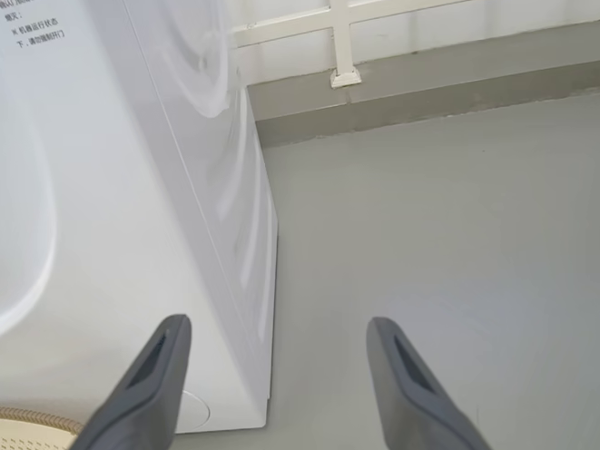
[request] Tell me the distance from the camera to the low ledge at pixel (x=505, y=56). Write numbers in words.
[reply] ninety-nine centimetres
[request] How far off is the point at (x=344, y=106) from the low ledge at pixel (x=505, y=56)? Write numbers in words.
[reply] thirty-six centimetres
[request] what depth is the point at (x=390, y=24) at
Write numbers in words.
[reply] one hundred six centimetres
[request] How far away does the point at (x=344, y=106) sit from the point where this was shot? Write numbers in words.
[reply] ninety-six centimetres
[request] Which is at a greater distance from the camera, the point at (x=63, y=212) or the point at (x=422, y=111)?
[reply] the point at (x=422, y=111)
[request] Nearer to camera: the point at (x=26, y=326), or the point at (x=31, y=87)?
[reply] the point at (x=31, y=87)
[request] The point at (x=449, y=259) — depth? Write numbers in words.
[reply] sixty-six centimetres
